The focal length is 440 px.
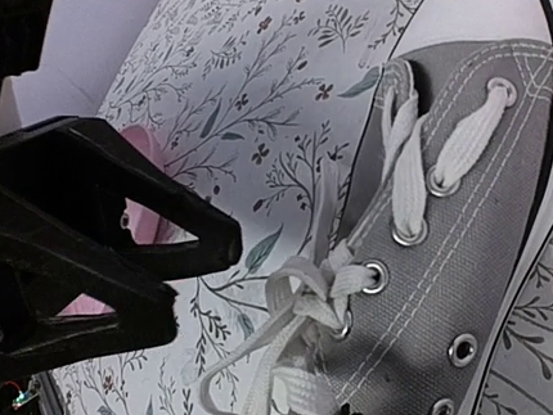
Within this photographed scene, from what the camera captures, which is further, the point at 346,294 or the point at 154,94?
the point at 154,94

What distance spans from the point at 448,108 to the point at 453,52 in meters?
0.029

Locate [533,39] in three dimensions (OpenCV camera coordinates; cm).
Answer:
(7.9, -5.4, 11.4)

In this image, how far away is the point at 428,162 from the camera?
114 mm

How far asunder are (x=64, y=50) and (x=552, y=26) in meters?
0.727

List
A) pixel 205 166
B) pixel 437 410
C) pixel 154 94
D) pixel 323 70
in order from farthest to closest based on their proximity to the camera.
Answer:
1. pixel 154 94
2. pixel 205 166
3. pixel 323 70
4. pixel 437 410

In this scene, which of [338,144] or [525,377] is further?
[338,144]

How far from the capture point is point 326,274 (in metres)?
0.121

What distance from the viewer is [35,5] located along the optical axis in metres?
0.116

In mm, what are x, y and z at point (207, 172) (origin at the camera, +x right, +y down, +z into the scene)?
(-48, -24, 306)

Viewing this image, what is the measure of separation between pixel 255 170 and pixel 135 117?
0.273m

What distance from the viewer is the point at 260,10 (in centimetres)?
35.5

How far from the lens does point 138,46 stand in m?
0.620

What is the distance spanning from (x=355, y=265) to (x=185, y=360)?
17.1 cm

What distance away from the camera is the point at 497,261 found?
102mm

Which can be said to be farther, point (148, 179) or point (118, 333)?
point (148, 179)

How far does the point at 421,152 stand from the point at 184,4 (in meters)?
0.522

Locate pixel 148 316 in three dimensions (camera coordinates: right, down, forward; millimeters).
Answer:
(-31, 26, 101)

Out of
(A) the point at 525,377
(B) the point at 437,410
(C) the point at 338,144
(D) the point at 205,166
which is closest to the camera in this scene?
(B) the point at 437,410

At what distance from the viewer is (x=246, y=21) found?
0.367 metres

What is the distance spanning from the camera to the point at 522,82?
0.111m

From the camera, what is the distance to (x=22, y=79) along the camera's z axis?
24.35 inches
